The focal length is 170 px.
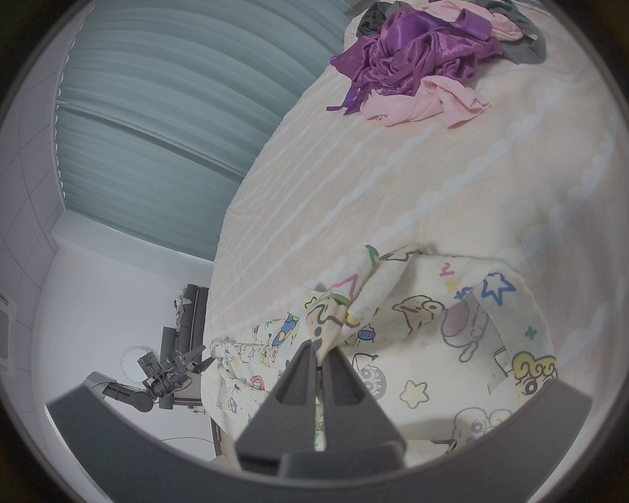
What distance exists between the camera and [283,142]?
0.61 m

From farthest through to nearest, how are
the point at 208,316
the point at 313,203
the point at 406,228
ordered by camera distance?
the point at 208,316 → the point at 313,203 → the point at 406,228

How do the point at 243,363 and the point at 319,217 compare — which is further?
the point at 243,363

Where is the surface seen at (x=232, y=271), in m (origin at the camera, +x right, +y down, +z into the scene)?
(-0.292, 0.070, 0.573)

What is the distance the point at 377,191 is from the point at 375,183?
13 millimetres

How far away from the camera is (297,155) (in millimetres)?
418

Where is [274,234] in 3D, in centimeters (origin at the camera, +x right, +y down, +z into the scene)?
(-8.7, -3.8, 36.6)

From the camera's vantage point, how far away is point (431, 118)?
0.466ft

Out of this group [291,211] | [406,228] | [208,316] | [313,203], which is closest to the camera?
[406,228]

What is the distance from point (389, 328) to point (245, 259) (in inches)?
17.40

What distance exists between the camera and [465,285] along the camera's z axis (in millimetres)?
86

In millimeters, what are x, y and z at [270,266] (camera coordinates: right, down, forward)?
(-85, 29, 331)

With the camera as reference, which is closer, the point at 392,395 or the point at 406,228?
the point at 392,395

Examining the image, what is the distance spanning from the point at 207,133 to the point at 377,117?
148.3 cm

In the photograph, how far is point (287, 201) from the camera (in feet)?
1.20

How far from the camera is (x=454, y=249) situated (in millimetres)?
107

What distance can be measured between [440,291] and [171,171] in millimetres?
1954

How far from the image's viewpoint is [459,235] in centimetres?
10.6

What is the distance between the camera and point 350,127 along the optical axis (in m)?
0.27

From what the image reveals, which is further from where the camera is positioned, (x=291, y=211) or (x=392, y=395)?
(x=291, y=211)

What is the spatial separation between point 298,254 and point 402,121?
0.791ft

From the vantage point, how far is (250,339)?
284 mm

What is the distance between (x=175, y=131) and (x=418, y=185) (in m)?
1.74
